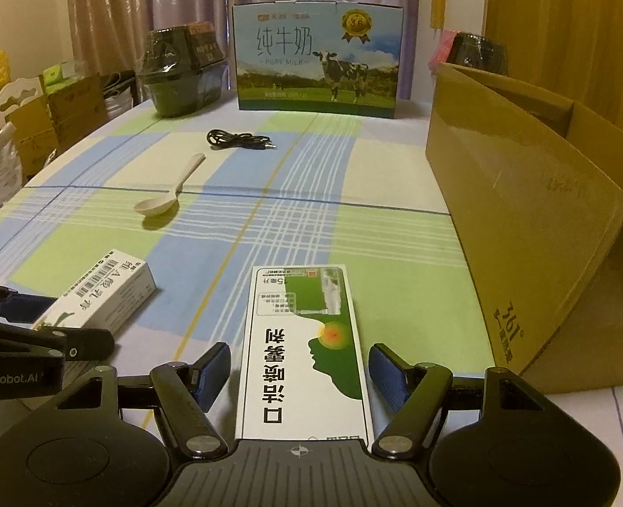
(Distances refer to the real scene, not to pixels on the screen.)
The estimated distance from the spot at x=469, y=127 to the spot at x=364, y=332 is 0.186 meters.
The estimated distance from the spot at x=102, y=451 to the spot at x=100, y=32 is 2.040 meters.
The estimated distance from the spot at x=428, y=418 to the spot at x=325, y=123 is 0.483 meters.
The image puts the spot at x=304, y=243 at a depth of 0.260 meters.
In this photo, of the spot at x=100, y=32 and the spot at x=102, y=451, the one closer to the camera is the spot at x=102, y=451.
Between the spot at x=325, y=123 and the spot at x=428, y=418, the one that comes first in depth is the spot at x=428, y=418.
In camera coordinates, the spot at x=469, y=127 has a depth of 0.235 meters.
The camera is separated from the spot at x=364, y=332 by 0.194 meters.
